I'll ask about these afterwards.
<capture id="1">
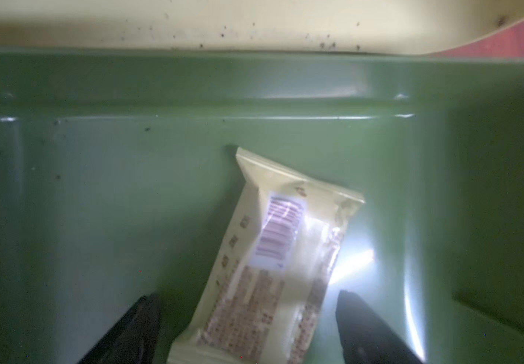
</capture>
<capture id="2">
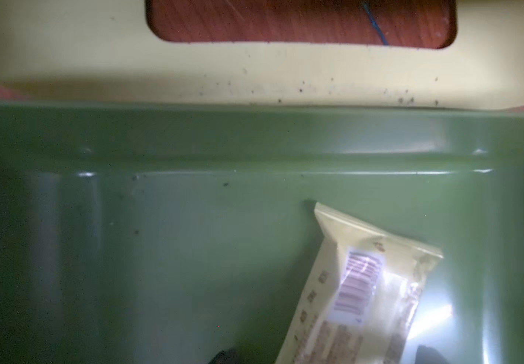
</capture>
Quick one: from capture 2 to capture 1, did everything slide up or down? up
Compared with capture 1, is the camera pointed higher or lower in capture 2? higher
